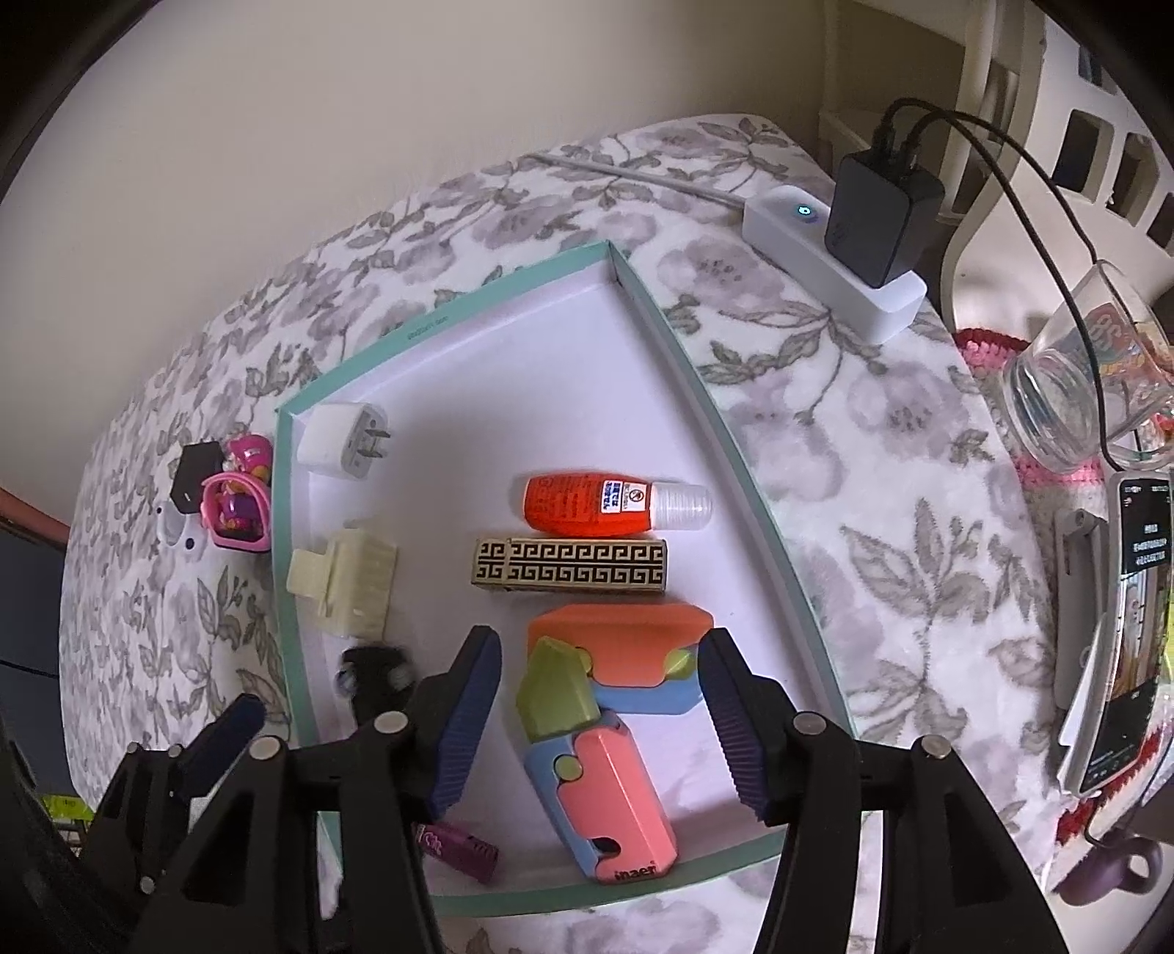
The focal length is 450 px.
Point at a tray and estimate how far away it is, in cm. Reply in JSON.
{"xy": [556, 365], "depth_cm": 22.8}
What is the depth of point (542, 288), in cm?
23.4
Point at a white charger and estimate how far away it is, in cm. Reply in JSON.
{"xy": [340, 442], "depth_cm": 21.2}
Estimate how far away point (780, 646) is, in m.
0.166
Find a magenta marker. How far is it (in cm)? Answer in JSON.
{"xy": [442, 839], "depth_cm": 15.5}
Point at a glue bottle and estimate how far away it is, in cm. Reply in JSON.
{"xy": [569, 505], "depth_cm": 18.0}
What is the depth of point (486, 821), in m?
0.165
